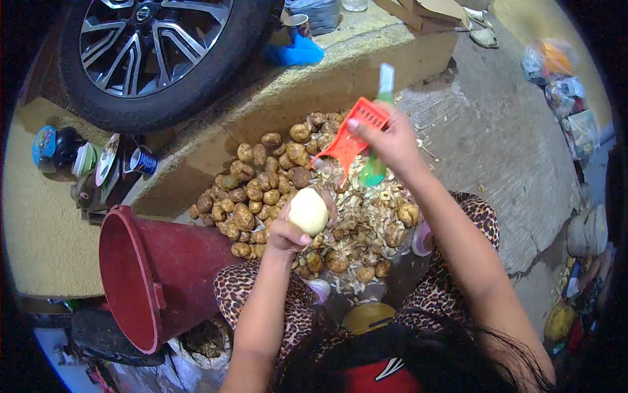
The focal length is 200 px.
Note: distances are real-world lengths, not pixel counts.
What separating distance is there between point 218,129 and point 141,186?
16.40 inches

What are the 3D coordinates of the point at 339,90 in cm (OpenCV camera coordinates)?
(9.4, -36.7, 64.0)

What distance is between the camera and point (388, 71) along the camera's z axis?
0.791 ft

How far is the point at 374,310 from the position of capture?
0.584 m

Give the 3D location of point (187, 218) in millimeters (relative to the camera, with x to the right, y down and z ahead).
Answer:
(-630, 115, 874)

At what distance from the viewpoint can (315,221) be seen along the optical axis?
0.260 meters

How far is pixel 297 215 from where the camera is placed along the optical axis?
263 millimetres

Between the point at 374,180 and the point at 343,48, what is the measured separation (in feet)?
1.476

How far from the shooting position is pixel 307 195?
0.847 feet

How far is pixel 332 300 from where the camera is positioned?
715 millimetres

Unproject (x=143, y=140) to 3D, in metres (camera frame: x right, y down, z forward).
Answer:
(-0.561, -0.181, 0.474)

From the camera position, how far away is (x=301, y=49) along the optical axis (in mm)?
478

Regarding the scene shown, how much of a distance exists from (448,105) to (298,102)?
2.101 ft

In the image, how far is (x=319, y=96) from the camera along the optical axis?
25.19 inches

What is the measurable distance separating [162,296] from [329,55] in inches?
30.50

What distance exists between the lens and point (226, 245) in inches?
28.75
